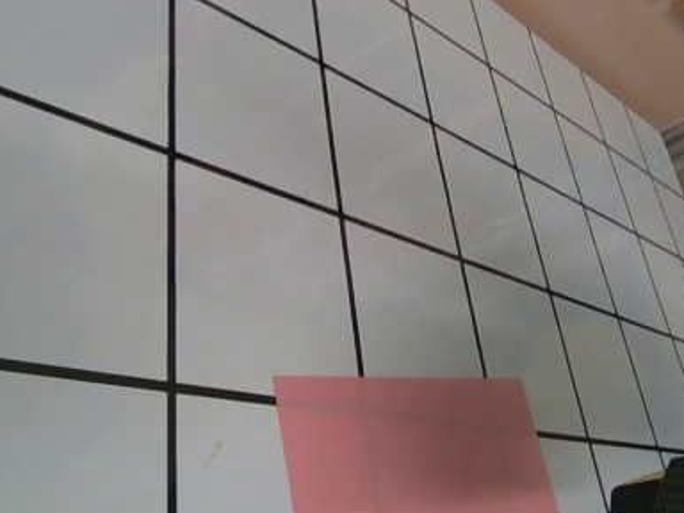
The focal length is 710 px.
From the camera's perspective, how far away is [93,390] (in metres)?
0.228

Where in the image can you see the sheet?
(428, 512)

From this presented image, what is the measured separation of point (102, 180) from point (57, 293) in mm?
51

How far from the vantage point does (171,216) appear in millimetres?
280

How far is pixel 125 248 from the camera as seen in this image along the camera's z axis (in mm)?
258

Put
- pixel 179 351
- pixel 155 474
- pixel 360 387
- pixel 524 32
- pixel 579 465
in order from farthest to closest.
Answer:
pixel 524 32, pixel 579 465, pixel 360 387, pixel 179 351, pixel 155 474

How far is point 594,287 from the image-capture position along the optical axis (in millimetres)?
546

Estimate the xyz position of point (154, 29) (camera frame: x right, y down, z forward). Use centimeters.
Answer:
(-8.6, -10.4, 31.4)

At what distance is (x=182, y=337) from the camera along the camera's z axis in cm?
26.2

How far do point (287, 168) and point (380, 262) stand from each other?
0.069 metres

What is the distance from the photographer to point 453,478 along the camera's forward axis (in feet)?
1.118

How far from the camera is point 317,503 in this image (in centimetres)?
27.7

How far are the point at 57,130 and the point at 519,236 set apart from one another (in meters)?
0.330

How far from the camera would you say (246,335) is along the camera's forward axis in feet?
0.932

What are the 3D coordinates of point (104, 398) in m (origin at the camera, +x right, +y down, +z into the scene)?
(-0.078, 0.046, 0.230)

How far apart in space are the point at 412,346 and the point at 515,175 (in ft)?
0.721

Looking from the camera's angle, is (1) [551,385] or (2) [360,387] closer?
(2) [360,387]

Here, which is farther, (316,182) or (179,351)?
(316,182)
